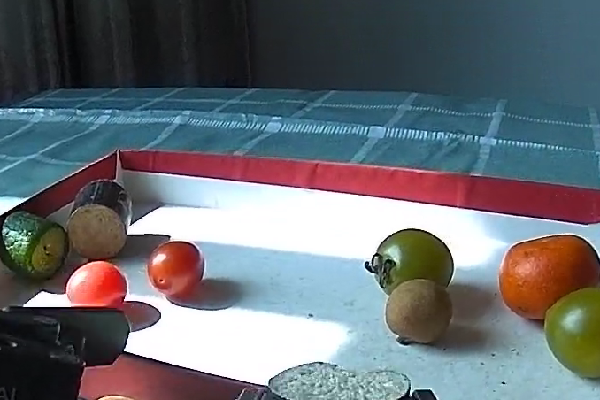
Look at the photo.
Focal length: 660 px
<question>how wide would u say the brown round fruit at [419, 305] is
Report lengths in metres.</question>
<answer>0.027 m</answer>
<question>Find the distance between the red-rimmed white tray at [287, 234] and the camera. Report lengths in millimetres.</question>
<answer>368 mm</answer>
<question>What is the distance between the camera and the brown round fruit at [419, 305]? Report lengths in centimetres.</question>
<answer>26.5 cm</answer>
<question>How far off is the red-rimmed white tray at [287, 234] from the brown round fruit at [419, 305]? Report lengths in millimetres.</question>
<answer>124 mm</answer>
